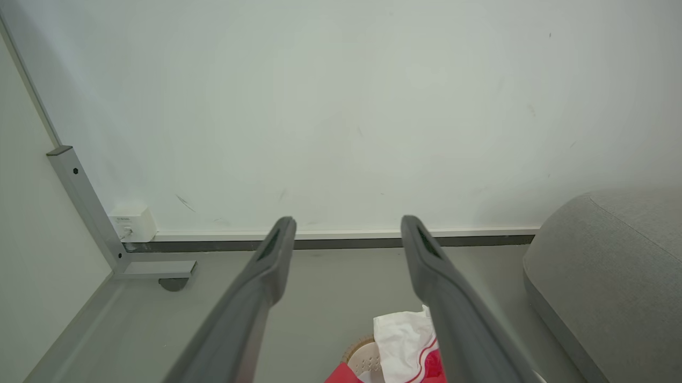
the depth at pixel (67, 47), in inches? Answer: 20.9 inches
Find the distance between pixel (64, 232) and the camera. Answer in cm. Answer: 49.5 centimeters
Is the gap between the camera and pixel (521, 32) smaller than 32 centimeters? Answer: nope
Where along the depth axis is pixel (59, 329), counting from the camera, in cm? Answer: 46.6 centimeters
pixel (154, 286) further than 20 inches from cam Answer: yep
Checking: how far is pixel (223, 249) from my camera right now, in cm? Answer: 80.5 centimeters
